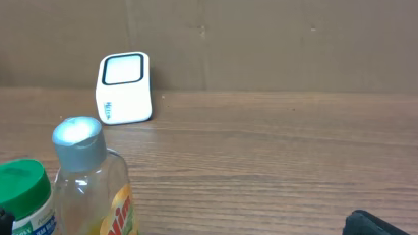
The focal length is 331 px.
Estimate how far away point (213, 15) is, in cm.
59.1
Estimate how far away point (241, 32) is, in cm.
59.0
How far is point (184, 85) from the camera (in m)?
0.67
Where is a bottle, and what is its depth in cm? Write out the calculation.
Location: (100, 219)
Edge pixels: (55, 216), (133, 198)
Apparent span = √((133 - 55)² + (216 - 198)²) = 80 px
Actual span ≈ 5.3 cm
Distance from the camera = focal length × actual span / apparent span = 331 × 5.3 / 80 = 21.9 cm
